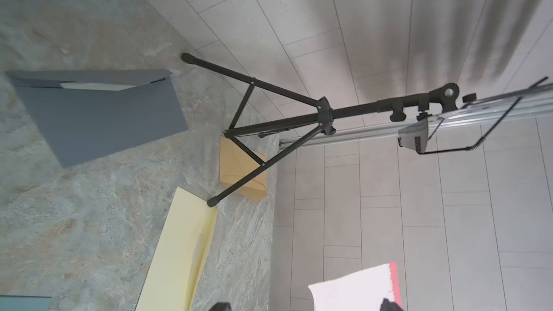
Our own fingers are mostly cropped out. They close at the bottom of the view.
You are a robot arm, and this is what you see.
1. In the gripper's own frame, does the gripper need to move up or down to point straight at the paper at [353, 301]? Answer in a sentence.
In the end effector's frame, the vertical direction toward the paper at [353, 301] is down.
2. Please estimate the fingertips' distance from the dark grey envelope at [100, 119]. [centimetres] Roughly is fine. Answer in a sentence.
Right now, the dark grey envelope at [100, 119] is 41 centimetres from the gripper tips.
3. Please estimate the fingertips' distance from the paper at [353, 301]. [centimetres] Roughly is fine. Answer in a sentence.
Right now, the paper at [353, 301] is 15 centimetres from the gripper tips.
